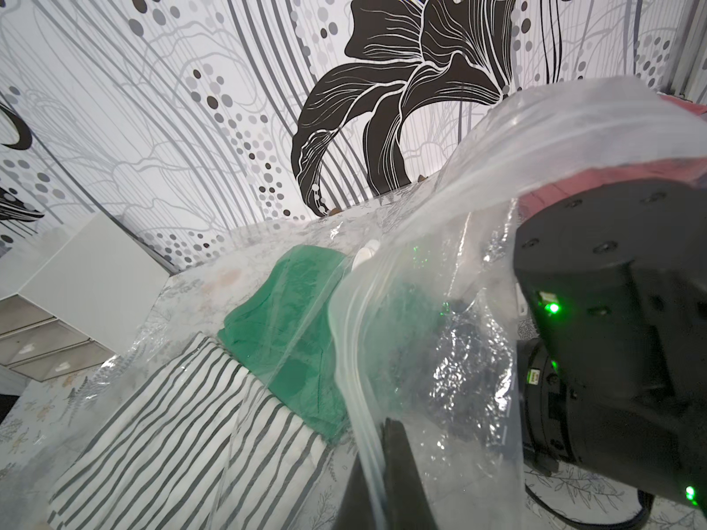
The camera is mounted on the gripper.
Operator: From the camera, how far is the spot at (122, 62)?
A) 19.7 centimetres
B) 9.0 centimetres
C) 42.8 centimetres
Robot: C
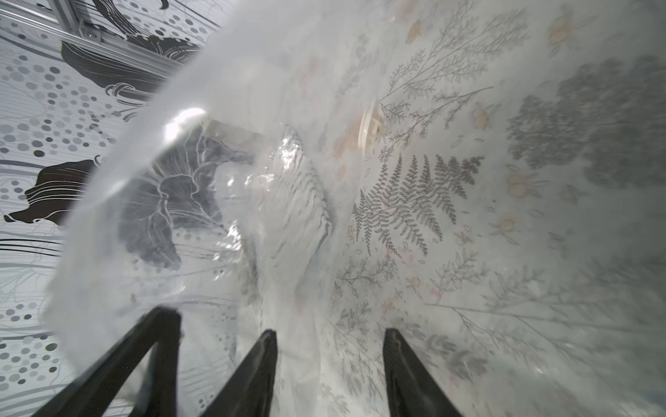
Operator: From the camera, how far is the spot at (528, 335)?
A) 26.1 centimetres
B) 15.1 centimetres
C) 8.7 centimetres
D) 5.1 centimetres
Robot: B
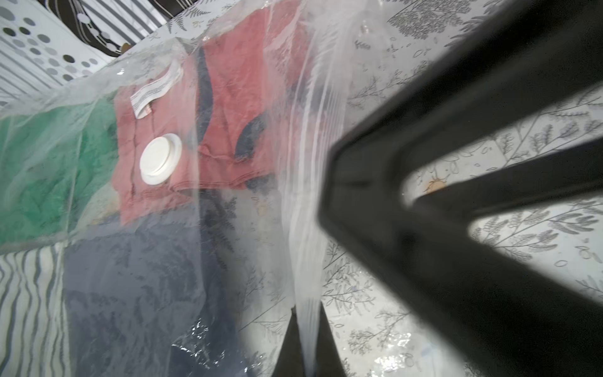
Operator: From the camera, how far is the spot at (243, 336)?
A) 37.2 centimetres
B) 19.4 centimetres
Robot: B
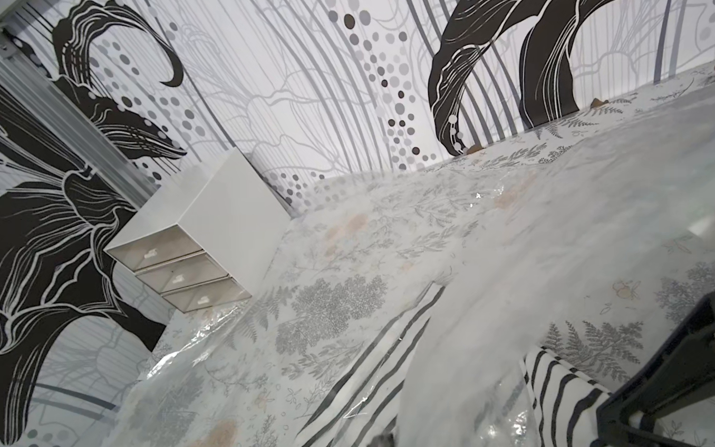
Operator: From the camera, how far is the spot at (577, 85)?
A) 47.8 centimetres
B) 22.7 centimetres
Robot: A
